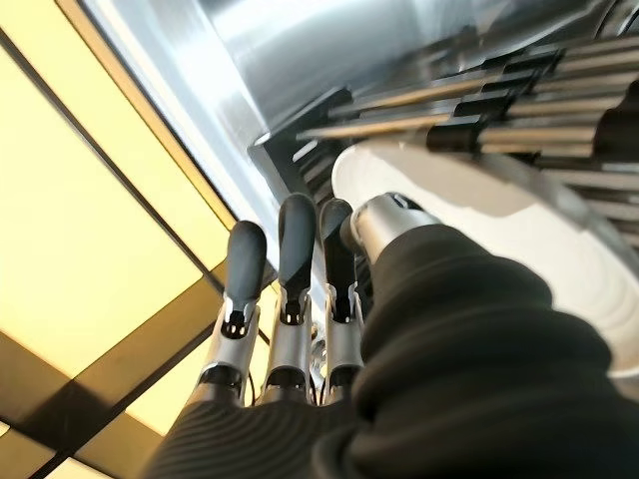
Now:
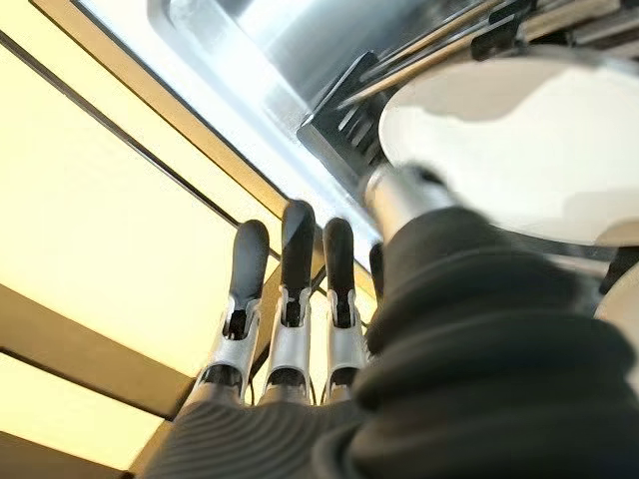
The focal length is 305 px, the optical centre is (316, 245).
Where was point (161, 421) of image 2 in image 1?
hidden
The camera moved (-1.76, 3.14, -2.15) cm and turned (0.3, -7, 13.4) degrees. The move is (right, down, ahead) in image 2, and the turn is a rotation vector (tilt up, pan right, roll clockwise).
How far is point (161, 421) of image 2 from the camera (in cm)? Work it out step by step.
In image 1: hidden, so can't triangulate
Estimated depth ~ 35.0 cm
